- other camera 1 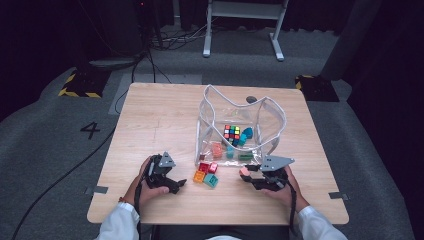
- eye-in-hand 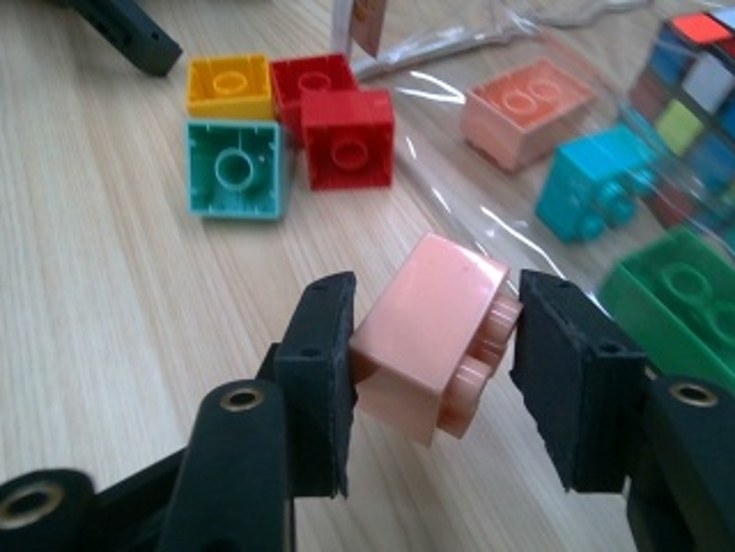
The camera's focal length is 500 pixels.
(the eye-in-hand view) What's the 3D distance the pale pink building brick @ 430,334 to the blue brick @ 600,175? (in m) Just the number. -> 0.107
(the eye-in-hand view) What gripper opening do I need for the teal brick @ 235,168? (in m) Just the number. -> 0.032
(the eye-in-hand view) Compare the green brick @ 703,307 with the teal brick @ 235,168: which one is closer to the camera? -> green brick
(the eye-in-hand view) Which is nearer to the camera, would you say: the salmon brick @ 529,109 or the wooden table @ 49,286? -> wooden table
